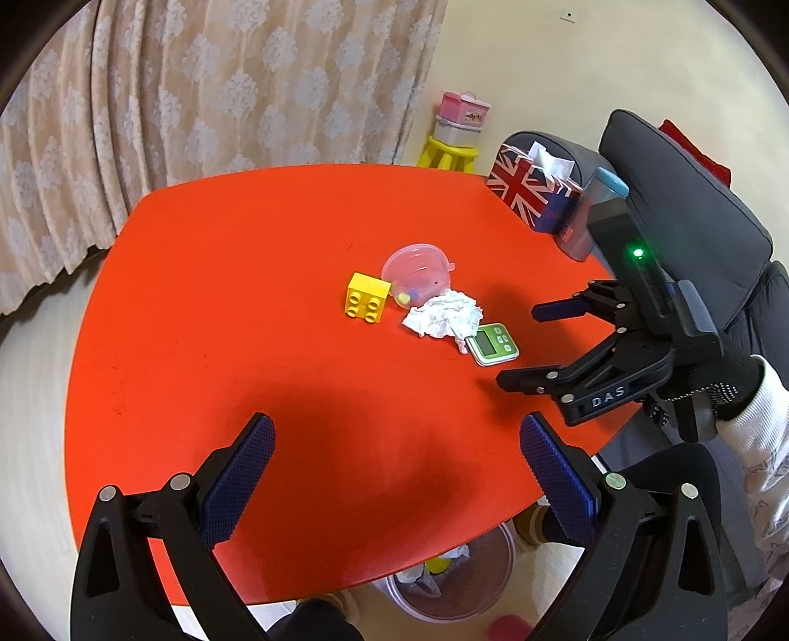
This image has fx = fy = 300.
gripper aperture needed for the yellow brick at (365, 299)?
3.1 centimeters

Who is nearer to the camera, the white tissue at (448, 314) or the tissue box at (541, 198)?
the white tissue

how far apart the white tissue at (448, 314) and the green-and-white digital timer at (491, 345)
5.0 centimeters

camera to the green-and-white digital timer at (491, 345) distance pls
26.0 centimeters

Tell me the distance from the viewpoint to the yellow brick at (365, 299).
23.8 centimeters

